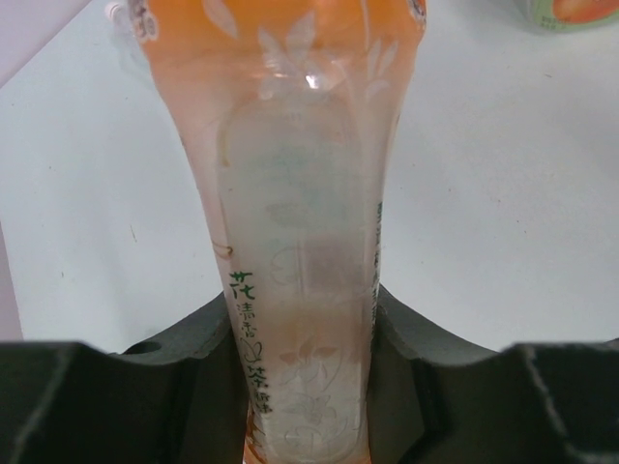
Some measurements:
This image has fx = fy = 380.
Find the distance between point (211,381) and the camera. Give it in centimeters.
I'd say 7.3 centimeters.
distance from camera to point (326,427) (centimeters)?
10.5 centimeters or so.
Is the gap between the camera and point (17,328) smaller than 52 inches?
yes
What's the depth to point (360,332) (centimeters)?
That's 9.7 centimeters.
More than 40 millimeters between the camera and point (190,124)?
yes
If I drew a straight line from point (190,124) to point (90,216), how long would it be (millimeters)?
Just about 529 millimeters.
